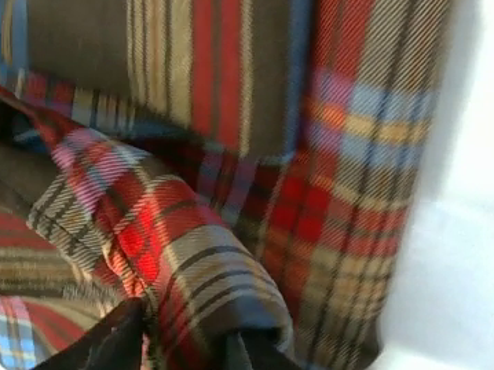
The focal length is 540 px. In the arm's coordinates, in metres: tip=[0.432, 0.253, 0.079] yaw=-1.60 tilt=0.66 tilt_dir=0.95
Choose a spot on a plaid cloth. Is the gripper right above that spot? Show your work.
Plaid cloth: at (251, 205)
Where the gripper would land: (273, 229)
Offset right in the image ~ 0.001 m
Offset up in the image ~ 0.018 m
Image right, in the arm's axes = (cos(yaw), sin(yaw)) = (cos(-1.60), sin(-1.60)) = (-0.029, -1.000)
Image up, in the arm's axes = (-sin(yaw), cos(yaw)) = (1.000, -0.029)
Move = offset right * image right + offset up * image up = 0.001 * (-0.029, -1.000) + 0.018 * (1.000, -0.029) = (0.018, -0.002) m
Goal = tip + move = (0.432, 0.253) + (0.018, -0.002) = (0.450, 0.251) m
Length of the move = sqrt(0.018**2 + (-0.002)**2) = 0.018 m
Lined up (within 0.02 m)? 0.018 < 0.02, so yes
